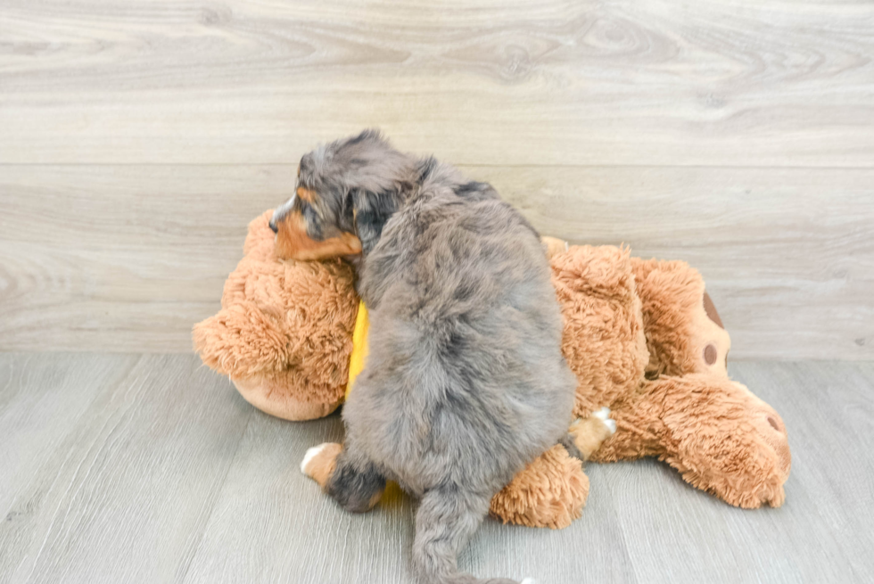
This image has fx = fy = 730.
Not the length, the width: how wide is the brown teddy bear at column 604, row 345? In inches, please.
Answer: 8.3 inches
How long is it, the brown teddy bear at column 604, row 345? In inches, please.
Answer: 16.9 inches
